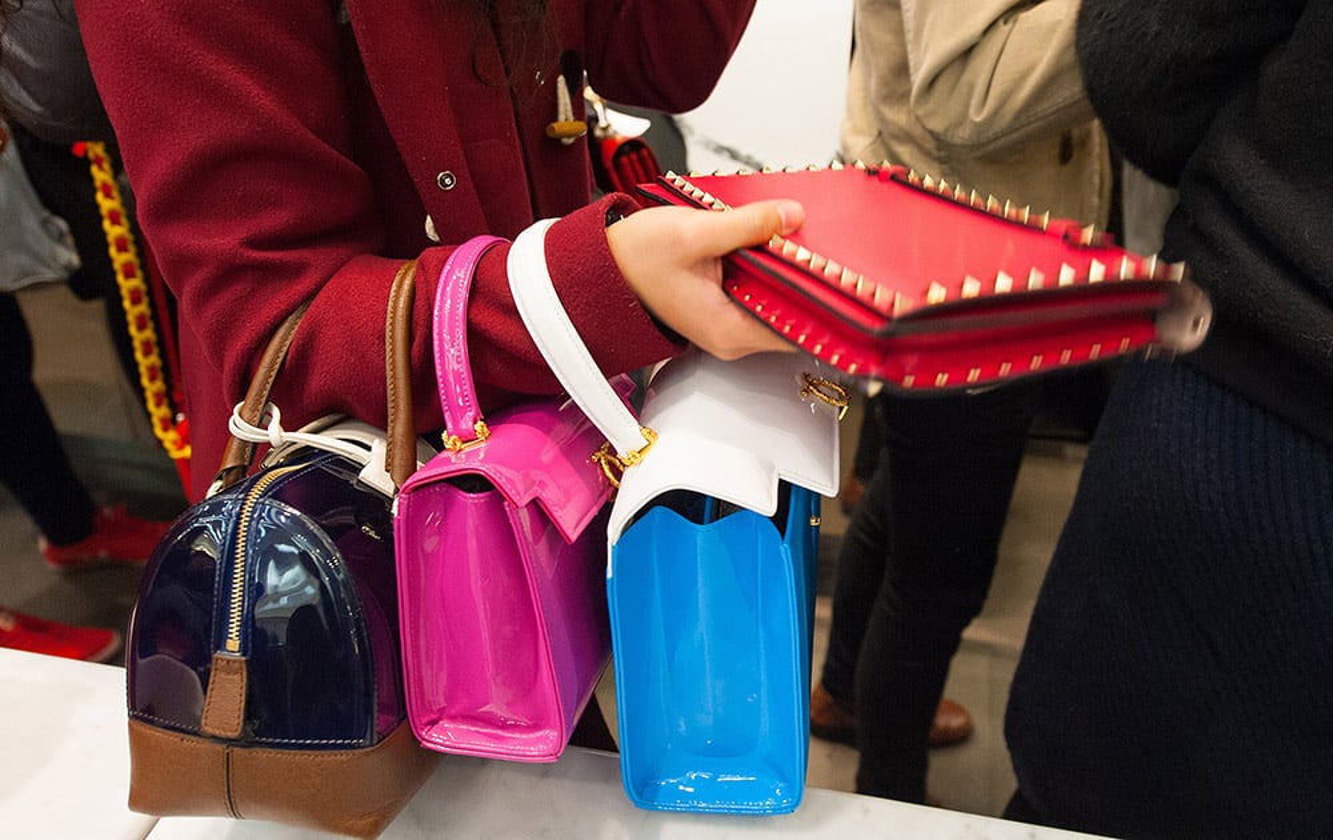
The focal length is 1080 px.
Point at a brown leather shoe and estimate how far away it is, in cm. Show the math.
Pixel: (845, 722)
Opposite edges: (811, 716), (972, 727)
Span in pixels = √((972 − 811)² + (727 − 716)²) = 161 px
Real span ≈ 20.1 cm
Depth = focal length × real span ÷ span in pixels = 1080 × 20.1 ÷ 161 = 134.8 cm
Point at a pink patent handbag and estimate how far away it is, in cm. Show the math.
Pixel: (499, 562)
Opposite edges: (487, 238), (507, 758)
Span in pixels = √((507 − 487)² + (758 − 238)²) = 520 px
Real span ≈ 28.1 cm
Depth = focal length × real span ÷ span in pixels = 1080 × 28.1 ÷ 520 = 58.4 cm
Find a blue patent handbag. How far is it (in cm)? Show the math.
Pixel: (705, 559)
Opposite edges: (537, 231), (741, 811)
Span in pixels = √((741 − 537)² + (811 − 231)²) = 615 px
Real span ≈ 33.7 cm
Depth = focal length × real span ÷ span in pixels = 1080 × 33.7 ÷ 615 = 59.2 cm
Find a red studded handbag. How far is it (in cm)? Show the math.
Pixel: (940, 278)
Opposite edges: (640, 190), (1204, 330)
Span in pixels = √((1204 − 640)² + (330 − 190)²) = 581 px
Real span ≈ 25.9 cm
Depth = focal length × real span ÷ span in pixels = 1080 × 25.9 ÷ 581 = 48.1 cm
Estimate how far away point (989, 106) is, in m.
0.86
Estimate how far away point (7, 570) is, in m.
1.72
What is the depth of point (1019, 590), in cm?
162.9
